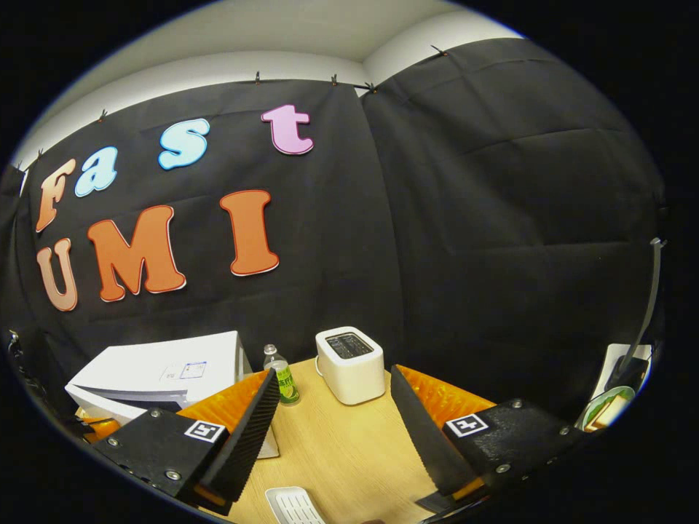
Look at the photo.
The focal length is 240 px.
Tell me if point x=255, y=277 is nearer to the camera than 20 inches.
nope

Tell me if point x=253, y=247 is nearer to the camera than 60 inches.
yep

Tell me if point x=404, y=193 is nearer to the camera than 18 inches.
nope

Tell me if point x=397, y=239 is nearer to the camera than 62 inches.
yep

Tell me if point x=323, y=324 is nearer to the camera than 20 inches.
nope

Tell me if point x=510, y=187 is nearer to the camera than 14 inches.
nope

